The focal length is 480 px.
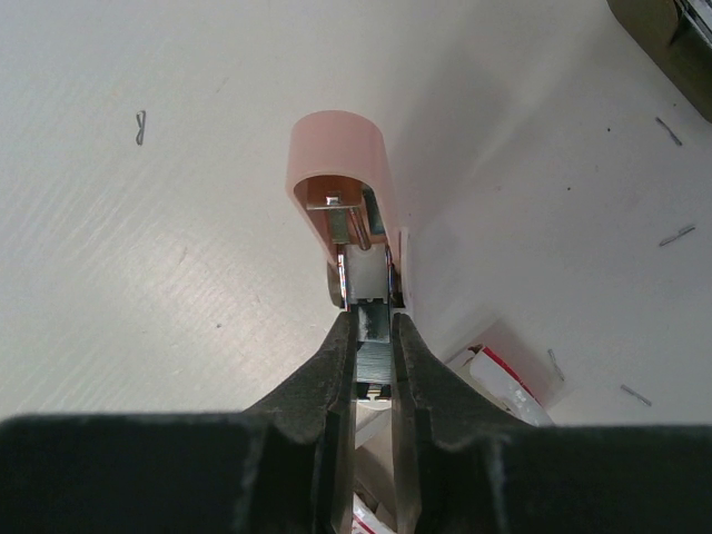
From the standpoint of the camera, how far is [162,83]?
177mm

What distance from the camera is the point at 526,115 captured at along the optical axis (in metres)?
0.158

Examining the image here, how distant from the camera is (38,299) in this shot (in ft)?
0.650

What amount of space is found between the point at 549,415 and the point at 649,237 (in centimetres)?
7.2

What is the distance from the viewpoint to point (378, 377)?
5.92 inches

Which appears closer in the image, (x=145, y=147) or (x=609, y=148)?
(x=609, y=148)

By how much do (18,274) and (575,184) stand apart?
216 millimetres

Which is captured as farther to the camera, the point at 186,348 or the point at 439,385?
the point at 186,348

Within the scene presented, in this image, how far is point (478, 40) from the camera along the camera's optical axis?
0.157m

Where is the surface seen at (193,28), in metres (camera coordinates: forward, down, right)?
(0.172, -0.085, -0.058)

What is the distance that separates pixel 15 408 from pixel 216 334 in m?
0.097

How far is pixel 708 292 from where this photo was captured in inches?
6.14

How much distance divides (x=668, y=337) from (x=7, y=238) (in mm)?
253

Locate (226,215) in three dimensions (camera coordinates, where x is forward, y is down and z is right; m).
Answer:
(0.180, -0.019, -0.048)

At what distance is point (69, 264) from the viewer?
19.3 cm

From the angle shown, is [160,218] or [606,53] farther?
[160,218]

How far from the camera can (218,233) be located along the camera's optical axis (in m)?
0.182

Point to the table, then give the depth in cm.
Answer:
(675, 235), 15.5 cm
